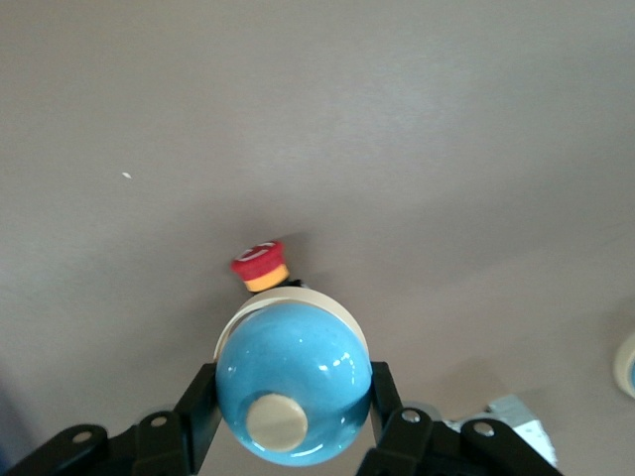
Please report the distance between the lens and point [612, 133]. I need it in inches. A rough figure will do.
around 11 in
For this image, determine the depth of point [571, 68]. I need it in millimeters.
around 273 mm
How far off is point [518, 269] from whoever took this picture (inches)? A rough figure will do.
around 12 in
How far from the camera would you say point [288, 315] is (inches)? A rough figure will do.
around 5 in
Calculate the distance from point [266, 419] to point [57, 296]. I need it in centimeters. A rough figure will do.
around 25 cm
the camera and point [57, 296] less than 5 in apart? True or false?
false
